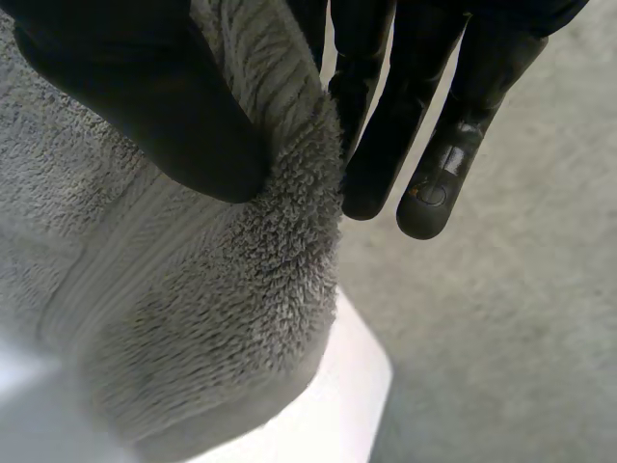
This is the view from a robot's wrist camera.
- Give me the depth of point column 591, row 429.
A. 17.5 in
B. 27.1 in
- B
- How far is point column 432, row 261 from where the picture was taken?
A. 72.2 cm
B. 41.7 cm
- A
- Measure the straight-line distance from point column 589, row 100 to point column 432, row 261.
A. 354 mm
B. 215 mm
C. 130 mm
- A
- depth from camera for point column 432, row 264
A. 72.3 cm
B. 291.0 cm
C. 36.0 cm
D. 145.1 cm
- A
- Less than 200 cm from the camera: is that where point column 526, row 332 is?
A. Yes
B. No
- A
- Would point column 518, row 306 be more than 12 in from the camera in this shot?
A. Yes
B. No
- A
